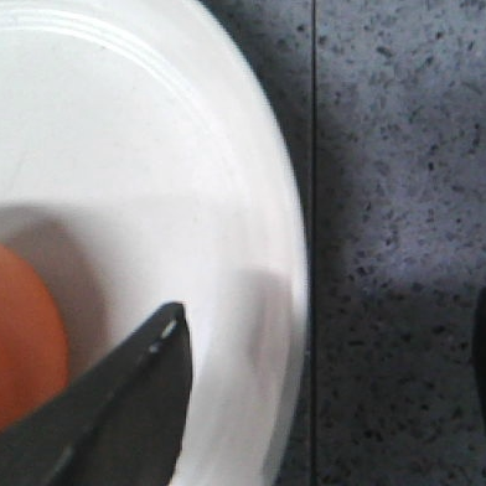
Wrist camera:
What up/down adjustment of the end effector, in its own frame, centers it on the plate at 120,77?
up by 1.5 in
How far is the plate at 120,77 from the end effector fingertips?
3.8 in
